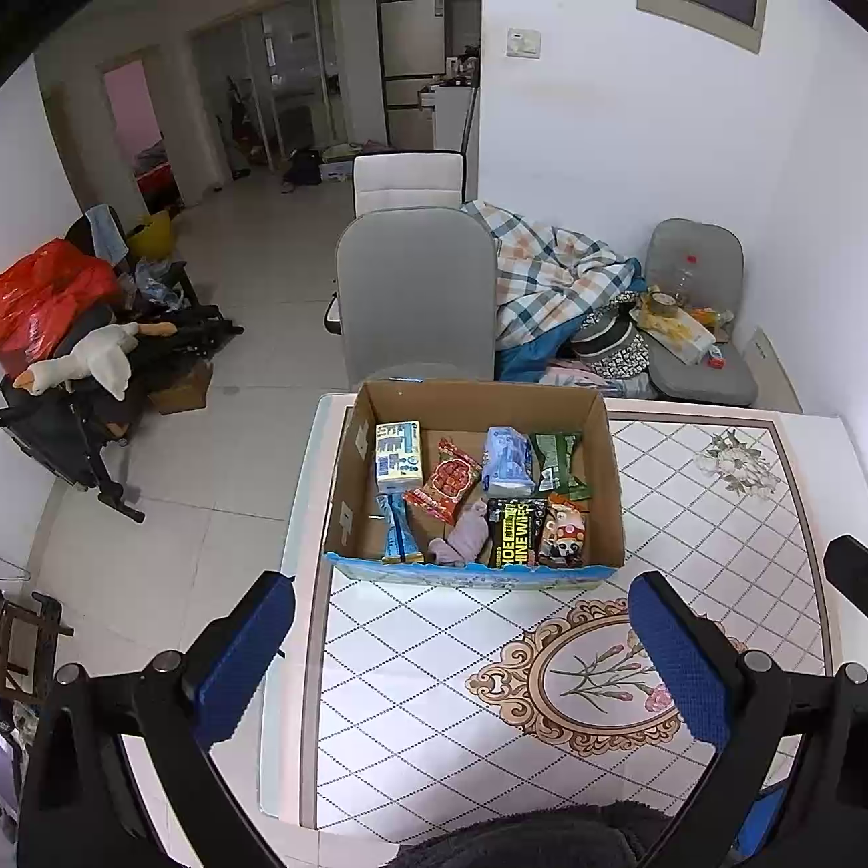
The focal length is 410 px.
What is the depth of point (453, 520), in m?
0.53
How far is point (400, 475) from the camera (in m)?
0.53
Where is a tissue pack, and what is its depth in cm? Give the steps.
Location: (398, 456)
Endpoints: (375, 457), (421, 454)
Apparent size = √((421 − 375)² + (457 − 454)²) = 46 px
Physical size ≈ 6.3 cm
Distance from the camera = focal length × physical size / apparent size = 410 × 6.3 / 46 = 56.2 cm
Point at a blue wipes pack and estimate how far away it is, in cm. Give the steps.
Location: (508, 461)
Endpoints: (508, 499), (511, 427)
Apparent size = √((511 − 508)² + (499 − 427)²) = 72 px
Physical size ≈ 9.9 cm
Distance from the camera = focal length × physical size / apparent size = 410 × 9.9 / 72 = 56.4 cm
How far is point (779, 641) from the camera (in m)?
0.43
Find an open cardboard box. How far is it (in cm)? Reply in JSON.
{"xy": [383, 401], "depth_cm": 57.2}
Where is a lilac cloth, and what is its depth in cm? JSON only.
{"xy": [465, 538], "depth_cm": 48.9}
